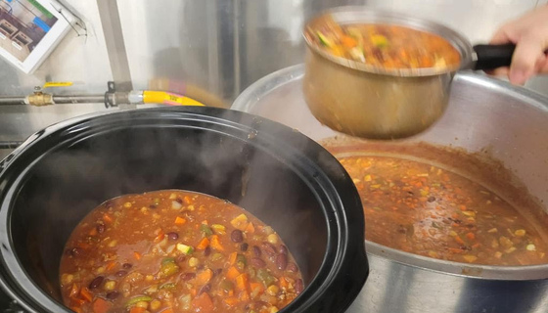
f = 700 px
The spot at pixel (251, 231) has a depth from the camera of 720 millimeters.
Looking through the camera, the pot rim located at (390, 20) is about 750 millimeters away.
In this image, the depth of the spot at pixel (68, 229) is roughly 688 millimeters.
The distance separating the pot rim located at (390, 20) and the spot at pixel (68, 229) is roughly 396 millimeters.
